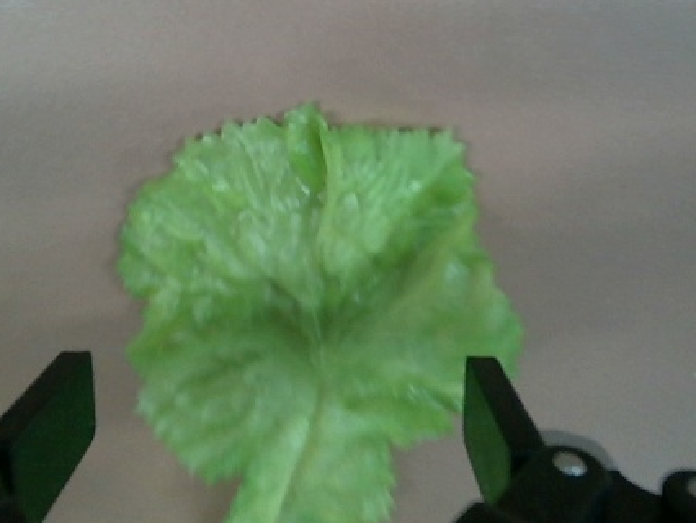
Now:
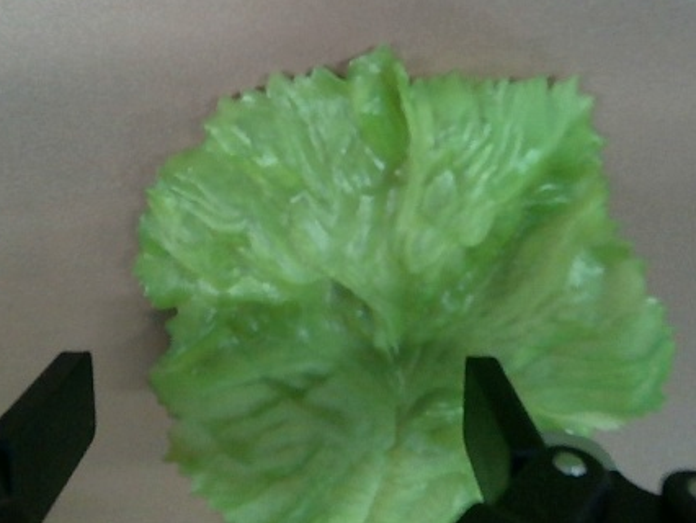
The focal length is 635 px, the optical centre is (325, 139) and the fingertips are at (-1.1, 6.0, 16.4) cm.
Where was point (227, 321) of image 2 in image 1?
[188, 309]
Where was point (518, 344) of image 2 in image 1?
[408, 329]
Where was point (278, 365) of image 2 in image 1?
[225, 343]
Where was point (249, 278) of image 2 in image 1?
[205, 276]
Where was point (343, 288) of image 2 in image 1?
[277, 285]
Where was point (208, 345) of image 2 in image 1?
[172, 327]
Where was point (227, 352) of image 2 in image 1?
[187, 332]
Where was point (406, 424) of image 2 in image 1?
[326, 395]
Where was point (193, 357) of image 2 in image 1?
[160, 336]
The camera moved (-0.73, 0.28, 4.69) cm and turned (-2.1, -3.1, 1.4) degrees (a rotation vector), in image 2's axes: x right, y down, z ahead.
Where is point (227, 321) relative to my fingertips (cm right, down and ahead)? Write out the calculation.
Match in image 1: (188, 309)
Lens distortion: small
With the camera's turn undone = (188, 309) rotated by (2.1, 3.1, -1.4) degrees = (228, 286)
Disparity in y = 286 - 321 = -35 px
Pixels from centre = 286 - 139 = 147 px
Depth = (focal length * move down - pixels from centre * move ahead) / disparity = (635 * 0.28 - 147 * 4.69) / (-35) = (177.8 - 689.43) / (-35) = -511.63 / (-35) = 14.6 cm
Right of the camera = (x - centre x) * depth / focal length = (227 - 325) * 14.6 / 635 = -2.3 cm
Down from the camera = (y - centre y) * depth / focal length = (321 - 139) * 14.6 / 635 = 4.2 cm
From the fingertips = (right, down, depth) - fingertips = (-2.3, 4.2, 14.6) - (-1.1, 6.0, 16.4) = (-1.2, -1.8, -1.8) cm
Would closing now pinch that exact spot? no
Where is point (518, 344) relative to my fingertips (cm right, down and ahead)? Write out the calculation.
Match in image 1: (408, 329)
Lens distortion: small
With the camera's turn undone = (408, 329) rotated by (2.1, 3.1, -1.4) degrees = (447, 303)
Disparity in x = 447 - 518 = -71 px
Pixels from centre = 447 - 325 = 122 px
Depth = (focal length * move right - pixels from centre * move ahead) / disparity = (635 * (-0.73) - 122 * 4.69) / (-71) = (-463.55 - 572.18) / (-71) = -1035.73 / (-71) = 14.6 cm
Right of the camera = (x - centre x) * depth / focal length = (518 - 325) * 14.6 / 635 = 4.4 cm
Down from the camera = (y - centre y) * depth / focal length = (344 - 139) * 14.6 / 635 = 4.7 cm
From the fingertips = (right, down, depth) - fingertips = (4.4, 4.7, 14.6) - (-1.1, 6.0, 16.4) = (5.5, -1.3, -1.8) cm
Would closing now pinch that exact spot? no
